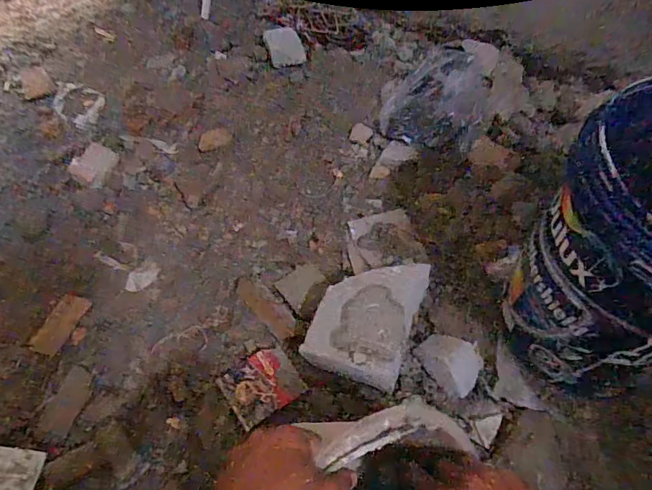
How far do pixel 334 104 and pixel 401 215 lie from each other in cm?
32.7

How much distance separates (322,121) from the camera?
1.02 metres

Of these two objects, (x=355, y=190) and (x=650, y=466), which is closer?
(x=650, y=466)

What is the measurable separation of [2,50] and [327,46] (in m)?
0.78

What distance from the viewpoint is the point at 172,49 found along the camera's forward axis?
3.702 ft

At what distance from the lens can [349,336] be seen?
0.68 meters

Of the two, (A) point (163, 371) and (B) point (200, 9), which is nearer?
(A) point (163, 371)

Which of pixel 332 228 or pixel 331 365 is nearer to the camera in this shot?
pixel 331 365

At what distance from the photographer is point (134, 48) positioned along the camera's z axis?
1.13 m

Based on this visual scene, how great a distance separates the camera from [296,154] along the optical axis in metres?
0.96

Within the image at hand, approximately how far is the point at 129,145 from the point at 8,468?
0.62 metres

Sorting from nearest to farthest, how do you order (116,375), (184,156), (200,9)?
(116,375), (184,156), (200,9)

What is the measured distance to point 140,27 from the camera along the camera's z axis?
1168 millimetres

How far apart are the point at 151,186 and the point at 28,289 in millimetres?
279

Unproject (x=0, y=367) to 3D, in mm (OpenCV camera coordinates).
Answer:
(-491, 184, 698)

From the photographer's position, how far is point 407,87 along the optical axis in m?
1.00

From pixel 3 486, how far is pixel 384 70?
104.2 centimetres

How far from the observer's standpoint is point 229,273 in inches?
31.46

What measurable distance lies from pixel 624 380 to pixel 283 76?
2.910 ft

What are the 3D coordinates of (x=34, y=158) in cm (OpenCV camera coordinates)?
(-57.9, -17.1, 91.9)

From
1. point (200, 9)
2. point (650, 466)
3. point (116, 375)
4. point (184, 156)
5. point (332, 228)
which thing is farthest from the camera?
point (200, 9)

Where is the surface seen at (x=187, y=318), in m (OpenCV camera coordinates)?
(-0.224, 0.119, 0.750)

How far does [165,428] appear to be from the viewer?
0.65 meters
